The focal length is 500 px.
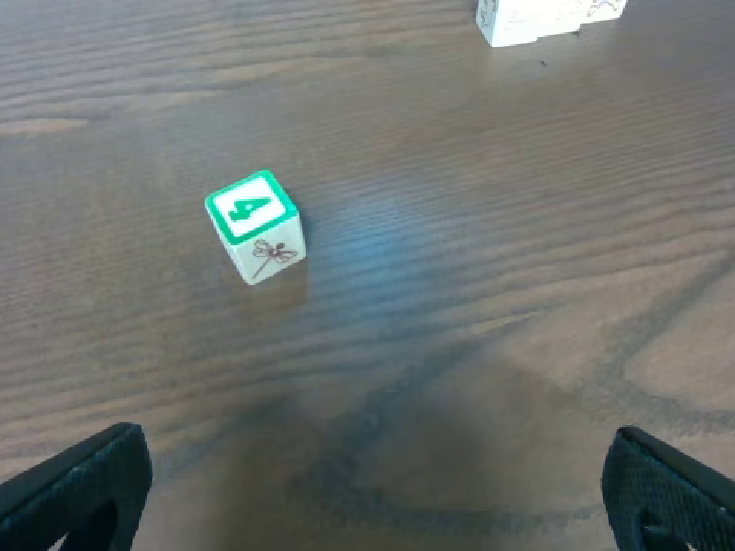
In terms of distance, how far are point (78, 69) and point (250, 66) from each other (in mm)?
102

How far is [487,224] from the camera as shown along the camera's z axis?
0.750 ft

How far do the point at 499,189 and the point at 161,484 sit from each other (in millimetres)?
190

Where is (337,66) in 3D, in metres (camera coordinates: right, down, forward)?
(-0.017, -0.121, 0.288)

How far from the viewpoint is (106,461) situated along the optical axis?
83 mm

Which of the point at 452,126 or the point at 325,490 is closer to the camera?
the point at 325,490

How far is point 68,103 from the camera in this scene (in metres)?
0.28

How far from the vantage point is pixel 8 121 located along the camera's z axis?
271 millimetres

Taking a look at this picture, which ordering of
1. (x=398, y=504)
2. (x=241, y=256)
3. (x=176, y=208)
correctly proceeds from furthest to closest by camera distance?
(x=176, y=208) → (x=241, y=256) → (x=398, y=504)

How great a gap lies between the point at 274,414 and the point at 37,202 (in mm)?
162

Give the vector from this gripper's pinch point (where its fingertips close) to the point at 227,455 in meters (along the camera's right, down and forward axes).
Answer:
(-0.051, 0.031, 0.084)

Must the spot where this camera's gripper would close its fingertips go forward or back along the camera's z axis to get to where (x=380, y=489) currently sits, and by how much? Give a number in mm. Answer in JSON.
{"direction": "forward", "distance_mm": 77}

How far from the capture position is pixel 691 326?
0.20 metres

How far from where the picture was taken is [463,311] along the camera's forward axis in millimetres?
206

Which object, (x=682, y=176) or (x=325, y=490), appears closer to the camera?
(x=325, y=490)

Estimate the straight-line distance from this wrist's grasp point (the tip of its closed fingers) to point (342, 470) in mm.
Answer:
89

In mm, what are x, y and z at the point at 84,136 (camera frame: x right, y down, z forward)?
(-150, -73, 264)

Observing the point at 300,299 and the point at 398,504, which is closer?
the point at 398,504

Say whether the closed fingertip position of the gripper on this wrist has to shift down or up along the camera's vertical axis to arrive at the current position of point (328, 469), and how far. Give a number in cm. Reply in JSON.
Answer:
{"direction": "down", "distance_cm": 3.5}

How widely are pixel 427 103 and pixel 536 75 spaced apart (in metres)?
0.07

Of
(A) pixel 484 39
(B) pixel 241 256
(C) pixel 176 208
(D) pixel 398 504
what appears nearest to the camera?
(D) pixel 398 504

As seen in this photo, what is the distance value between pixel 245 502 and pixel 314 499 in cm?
2.4

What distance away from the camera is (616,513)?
9.0 centimetres

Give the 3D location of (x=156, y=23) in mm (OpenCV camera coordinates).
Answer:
(-133, -159, 314)

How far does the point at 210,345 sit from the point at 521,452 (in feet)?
0.41

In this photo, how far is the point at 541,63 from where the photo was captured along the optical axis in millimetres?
286

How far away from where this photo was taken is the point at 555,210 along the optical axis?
0.761 ft
